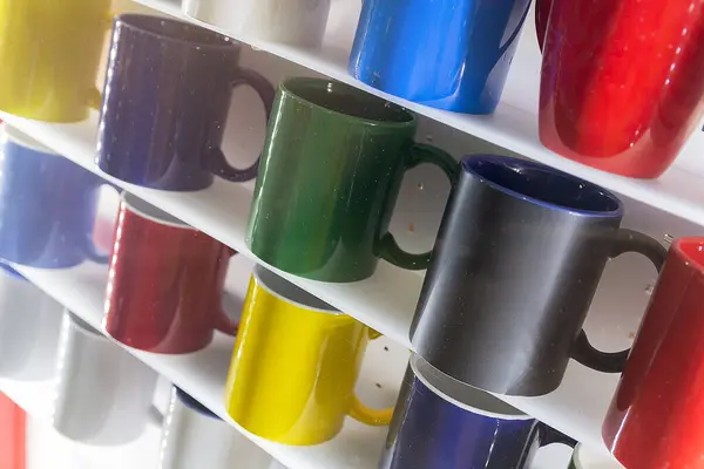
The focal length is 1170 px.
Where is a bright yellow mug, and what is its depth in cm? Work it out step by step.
Pixel: (296, 365)
Edges: (261, 266), (319, 442)
Apparent size = √((319 − 261)² + (442 − 266)²) = 185 px
Real size ≈ 10.6 cm
Distance = focal length × real size / apparent size = 1170 × 10.6 / 185 = 67.0 cm
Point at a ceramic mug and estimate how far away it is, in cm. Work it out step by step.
Pixel: (519, 277)
Edges: (472, 385), (563, 174)
Apparent size = √((563 − 472)² + (385 − 174)²) = 230 px
Real size ≈ 11.1 cm
Distance = focal length × real size / apparent size = 1170 × 11.1 / 230 = 56.5 cm
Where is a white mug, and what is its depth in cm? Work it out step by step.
Pixel: (100, 388)
Edges: (67, 312), (123, 443)
Apparent size = √((123 − 67)² + (443 − 312)²) = 142 px
Real size ≈ 9.7 cm
Distance = focal length × real size / apparent size = 1170 × 9.7 / 142 = 79.9 cm
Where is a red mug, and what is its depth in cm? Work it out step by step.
Pixel: (164, 281)
Edges: (139, 198), (185, 352)
Apparent size = √((185 − 139)² + (352 − 198)²) = 161 px
Real size ≈ 9.9 cm
Distance = focal length × real size / apparent size = 1170 × 9.9 / 161 = 71.9 cm
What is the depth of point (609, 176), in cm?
53.7
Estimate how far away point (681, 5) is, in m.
0.501
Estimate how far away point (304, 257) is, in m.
0.629
